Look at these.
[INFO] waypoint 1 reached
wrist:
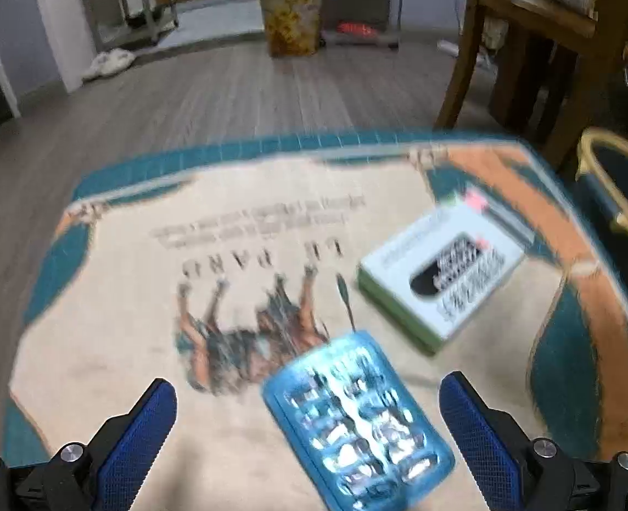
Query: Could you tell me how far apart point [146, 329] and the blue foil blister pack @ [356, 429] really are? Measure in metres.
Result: 0.143
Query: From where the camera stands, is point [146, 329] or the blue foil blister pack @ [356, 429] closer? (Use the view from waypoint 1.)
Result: blue foil blister pack @ [356, 429]
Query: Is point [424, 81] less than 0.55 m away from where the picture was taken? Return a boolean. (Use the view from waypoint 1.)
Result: false
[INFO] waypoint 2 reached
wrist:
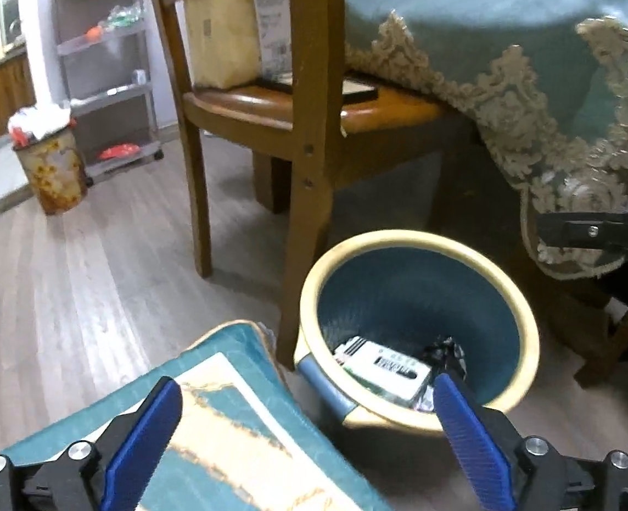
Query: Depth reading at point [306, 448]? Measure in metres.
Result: 0.242
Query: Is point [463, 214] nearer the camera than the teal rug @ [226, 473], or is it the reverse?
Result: teal rug @ [226, 473]
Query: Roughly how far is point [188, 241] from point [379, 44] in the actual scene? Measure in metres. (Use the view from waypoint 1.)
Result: 1.365
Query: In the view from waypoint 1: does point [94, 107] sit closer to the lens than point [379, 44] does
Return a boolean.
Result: true
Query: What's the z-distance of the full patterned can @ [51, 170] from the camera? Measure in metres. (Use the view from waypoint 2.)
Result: 0.840
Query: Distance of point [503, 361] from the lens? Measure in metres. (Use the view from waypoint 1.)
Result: 0.178
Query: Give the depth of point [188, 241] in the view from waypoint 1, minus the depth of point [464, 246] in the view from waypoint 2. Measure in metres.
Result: -0.163
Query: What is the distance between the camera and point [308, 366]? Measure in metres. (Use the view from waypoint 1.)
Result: 0.174
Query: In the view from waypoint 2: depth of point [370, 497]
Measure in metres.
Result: 0.210
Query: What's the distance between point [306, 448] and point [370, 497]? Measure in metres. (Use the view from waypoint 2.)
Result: 0.068
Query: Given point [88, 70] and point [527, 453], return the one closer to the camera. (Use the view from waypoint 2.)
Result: point [527, 453]
